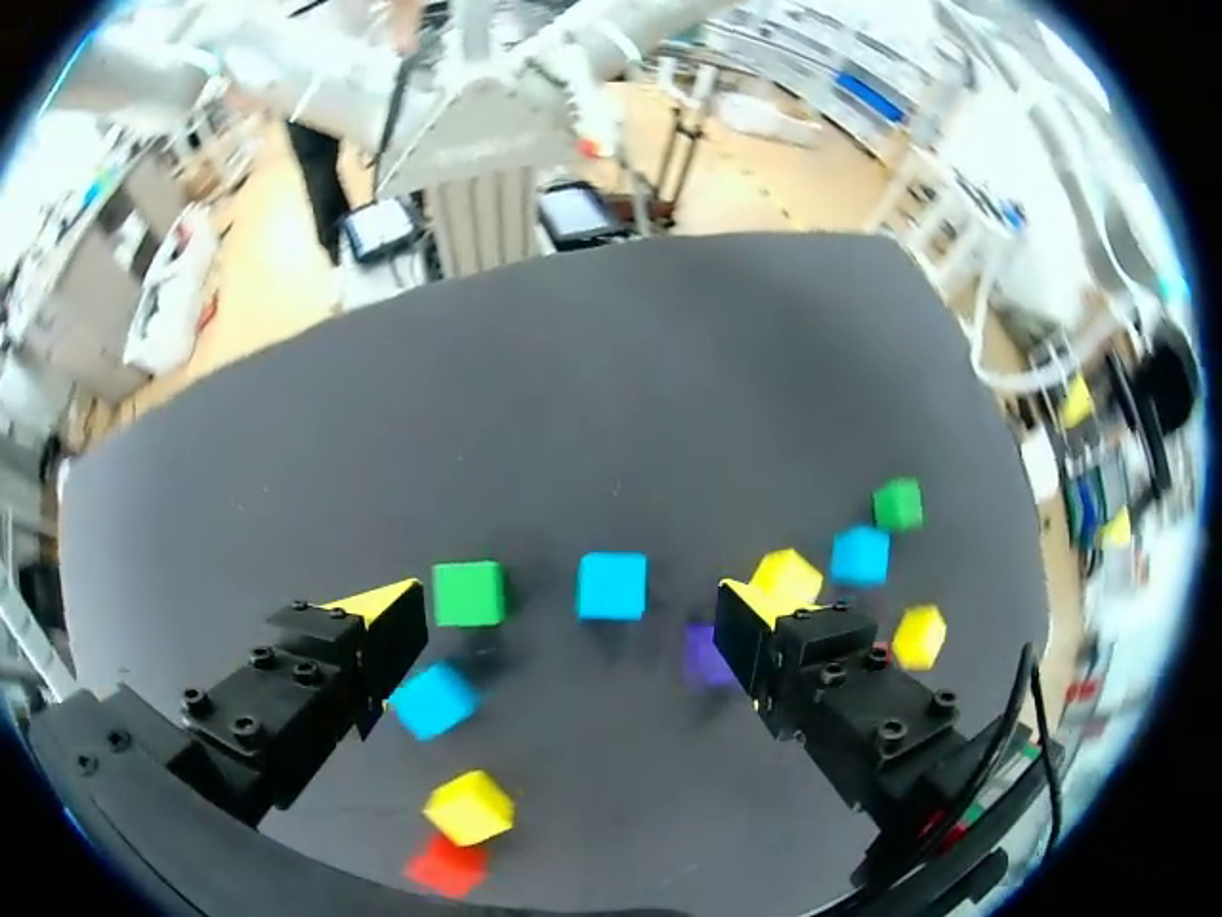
I need the width of the blue cube at (613,581). A rough figure will do. 3 centimetres
How far back from the lens is the blue cube at (613,581)? A rough figure will do. 18 centimetres
Depth to the green cube at (468,591), please. A rough figure will do. 17 centimetres
How far do you reckon the green cube at (468,591) is from the blue cube at (613,581)? A rough figure will do. 7 centimetres
